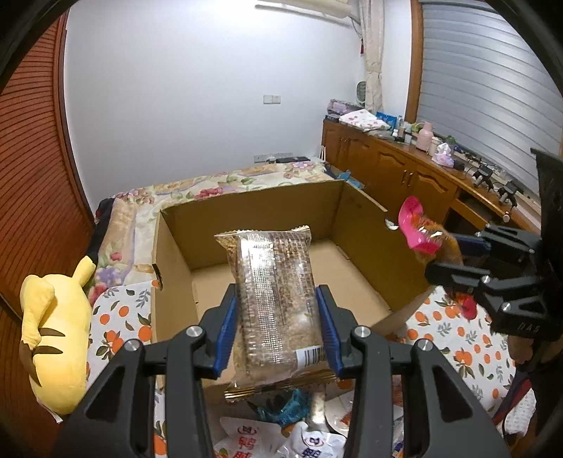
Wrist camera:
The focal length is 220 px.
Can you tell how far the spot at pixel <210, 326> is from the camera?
0.3 feet
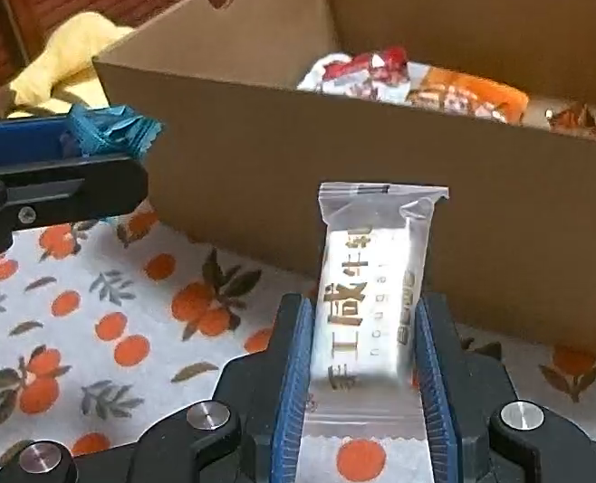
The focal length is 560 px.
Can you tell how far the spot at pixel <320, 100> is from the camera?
0.7 feet
